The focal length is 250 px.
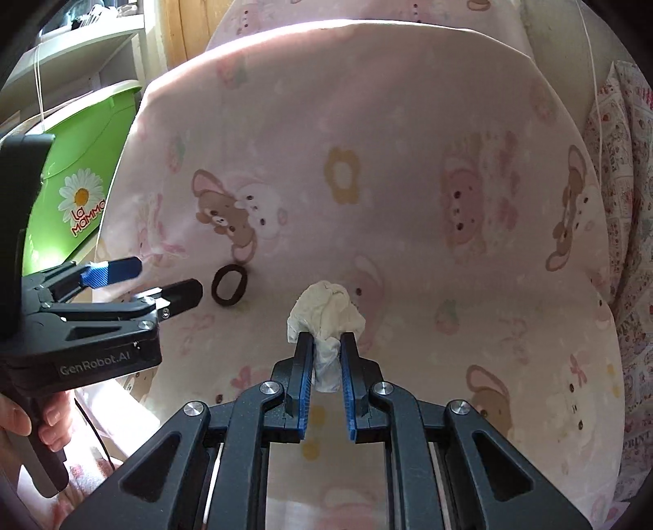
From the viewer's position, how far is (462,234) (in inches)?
5.72

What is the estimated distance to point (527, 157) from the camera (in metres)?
0.10

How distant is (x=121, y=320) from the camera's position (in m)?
0.08

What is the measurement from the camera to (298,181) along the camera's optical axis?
153 millimetres

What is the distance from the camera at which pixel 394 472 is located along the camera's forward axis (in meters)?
0.04

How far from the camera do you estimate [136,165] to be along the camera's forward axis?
0.17 meters

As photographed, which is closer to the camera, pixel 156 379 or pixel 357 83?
pixel 357 83

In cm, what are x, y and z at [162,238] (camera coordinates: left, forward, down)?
(13.9, 17.8, -3.1)

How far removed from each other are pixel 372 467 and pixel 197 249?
0.21m

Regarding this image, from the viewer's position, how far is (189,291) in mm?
144

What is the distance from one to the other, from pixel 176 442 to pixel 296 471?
9.2 cm

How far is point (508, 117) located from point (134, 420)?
331 mm

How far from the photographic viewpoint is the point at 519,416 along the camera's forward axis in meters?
0.11

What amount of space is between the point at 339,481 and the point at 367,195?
0.17 metres

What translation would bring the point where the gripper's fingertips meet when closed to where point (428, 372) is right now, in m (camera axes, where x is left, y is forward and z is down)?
(-0.067, 0.020, 0.028)

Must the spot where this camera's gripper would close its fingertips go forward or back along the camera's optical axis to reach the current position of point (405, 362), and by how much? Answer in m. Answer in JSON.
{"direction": "forward", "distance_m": 0.028}

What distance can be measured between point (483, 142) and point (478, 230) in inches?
2.29

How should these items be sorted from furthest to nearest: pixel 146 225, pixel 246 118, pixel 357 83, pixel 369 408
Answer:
pixel 146 225, pixel 246 118, pixel 357 83, pixel 369 408

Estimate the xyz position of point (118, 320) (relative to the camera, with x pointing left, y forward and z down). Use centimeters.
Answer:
(9.3, 8.2, 2.0)

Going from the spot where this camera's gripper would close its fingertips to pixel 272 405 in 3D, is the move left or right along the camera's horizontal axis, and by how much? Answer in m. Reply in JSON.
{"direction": "left", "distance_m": 0.018}

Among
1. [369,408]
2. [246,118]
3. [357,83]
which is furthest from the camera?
[246,118]

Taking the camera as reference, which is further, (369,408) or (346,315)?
(346,315)

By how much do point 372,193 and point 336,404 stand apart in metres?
0.13

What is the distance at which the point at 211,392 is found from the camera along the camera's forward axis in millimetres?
151

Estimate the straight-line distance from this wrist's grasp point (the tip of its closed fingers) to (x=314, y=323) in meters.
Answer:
0.02

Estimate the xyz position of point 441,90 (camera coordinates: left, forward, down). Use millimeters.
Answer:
(-61, 95, -97)

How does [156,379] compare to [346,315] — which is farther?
[156,379]
